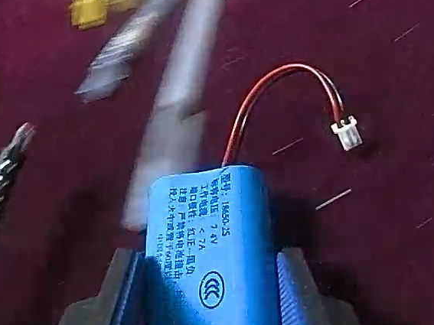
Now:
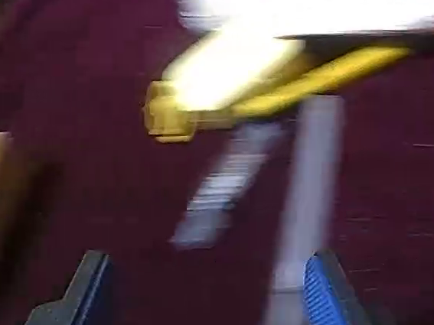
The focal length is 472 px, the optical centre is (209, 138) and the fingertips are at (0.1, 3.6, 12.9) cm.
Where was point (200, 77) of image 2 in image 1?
out of view
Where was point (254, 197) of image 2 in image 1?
[149, 46]
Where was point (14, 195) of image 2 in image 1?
out of view
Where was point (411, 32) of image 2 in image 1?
out of view
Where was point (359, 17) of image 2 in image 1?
out of view
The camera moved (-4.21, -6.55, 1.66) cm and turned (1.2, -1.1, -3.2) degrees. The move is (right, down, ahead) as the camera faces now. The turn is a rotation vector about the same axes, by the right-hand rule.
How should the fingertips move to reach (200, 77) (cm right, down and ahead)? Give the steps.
Match in image 1: out of view, so can't triangulate
Depth by eye ≈ 24.7 cm
Right of the camera = (x - centre x) * depth / focal length = (200 - 209) * 24.7 / 472 = -0.5 cm
Down from the camera = (y - centre y) * depth / focal length = (77 - 138) * 24.7 / 472 = -3.2 cm
From the fingertips = (right, down, depth) - fingertips = (-0.5, -3.2, 24.7) - (0.1, 3.6, 12.9) = (-0.6, -6.8, 11.8) cm
Would the fingertips close on that exact spot? no
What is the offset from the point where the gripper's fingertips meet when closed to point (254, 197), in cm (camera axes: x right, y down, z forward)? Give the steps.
Match in image 1: (149, 46)
Lens distortion: small
With the camera's turn undone = (149, 46) rotated by (-1.2, 1.1, 3.2) degrees = (163, 53)
Parallax in y = 53 - 197 = -144 px
Pixels from centre = 53 - 138 = -85 px
Depth = (focal length * move down - pixels from centre * move ahead) / parallax = (472 * (-6.55) - (-85) * 1.66) / (-144) = (-3091.6 - (-141.1)) / (-144) = -2950.5 / (-144) = 20.5 cm
Right of the camera = (x - centre x) * depth / focal length = (254 - 209) * 20.5 / 472 = 2.0 cm
Down from the camera = (y - centre y) * depth / focal length = (197 - 138) * 20.5 / 472 = 2.6 cm
From the fingertips = (right, down, depth) - fingertips = (2.0, 2.6, 20.5) - (0.1, 3.6, 12.9) = (1.9, -1.0, 7.6) cm
Would the fingertips close on that exact spot? no
